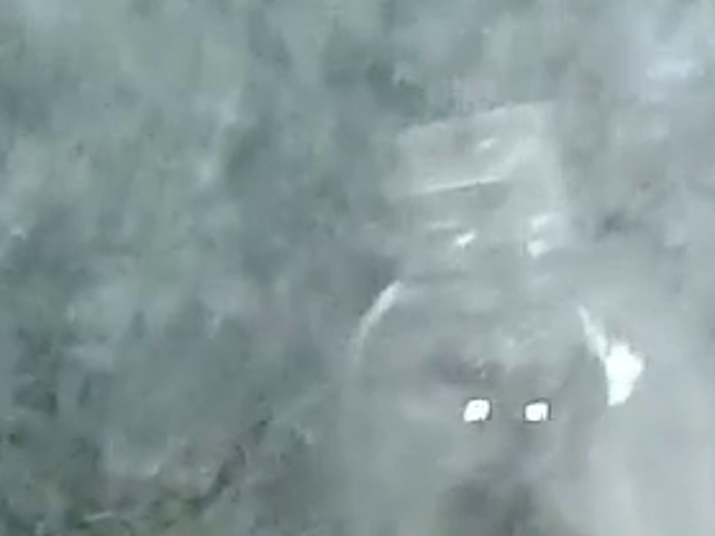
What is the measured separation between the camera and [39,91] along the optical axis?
0.129 metres

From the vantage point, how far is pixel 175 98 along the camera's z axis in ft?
0.435

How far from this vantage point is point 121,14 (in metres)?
0.130

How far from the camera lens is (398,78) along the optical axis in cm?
13.9

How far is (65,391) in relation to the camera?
0.132 metres

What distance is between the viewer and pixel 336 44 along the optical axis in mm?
137

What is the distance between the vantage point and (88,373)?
0.132m

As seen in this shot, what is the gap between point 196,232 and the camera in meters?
0.134

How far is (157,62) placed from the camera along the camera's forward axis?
132 millimetres
